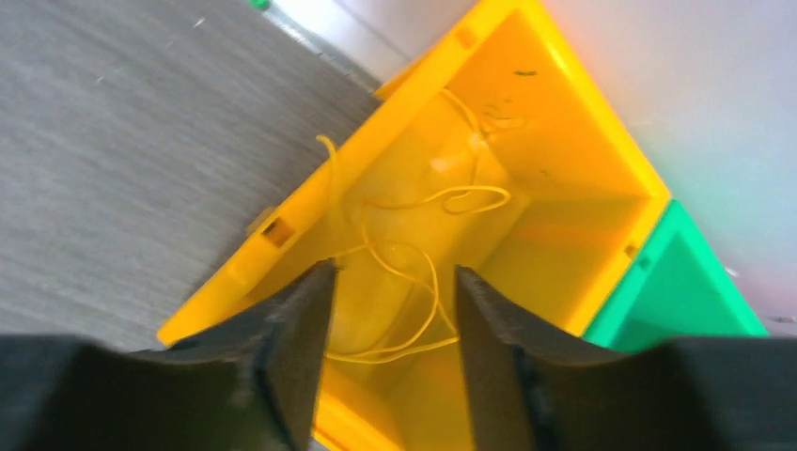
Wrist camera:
<question>Please report the distance between the fingertips and the bin at pixel (496, 117). (Unit: inches)</question>
<answer>4.0 inches.</answer>
